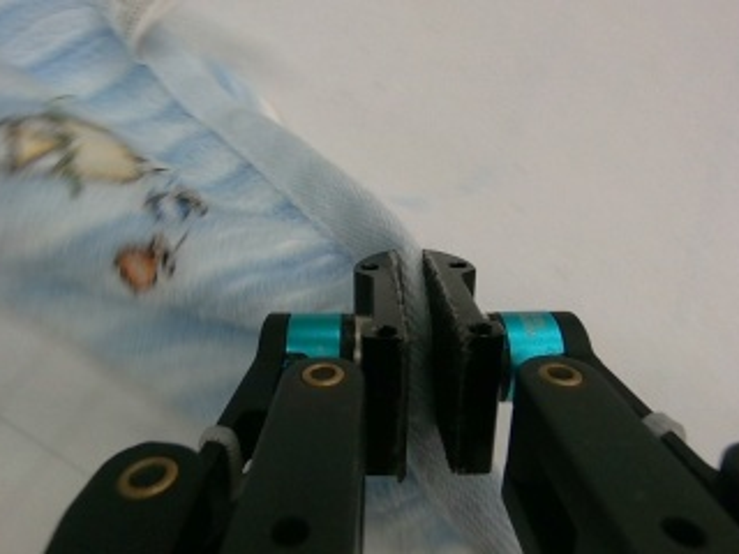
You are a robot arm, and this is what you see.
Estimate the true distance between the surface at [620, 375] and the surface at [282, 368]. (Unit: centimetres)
about 10.7 centimeters
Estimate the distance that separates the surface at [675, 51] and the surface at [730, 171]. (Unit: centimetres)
about 5.9 centimeters
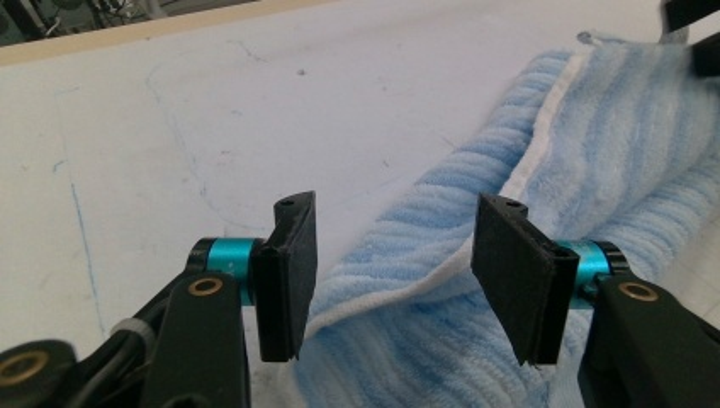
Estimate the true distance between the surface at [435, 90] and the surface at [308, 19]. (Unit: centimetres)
about 13.5 centimeters
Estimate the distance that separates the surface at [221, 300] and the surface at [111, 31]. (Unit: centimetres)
about 30.8 centimeters
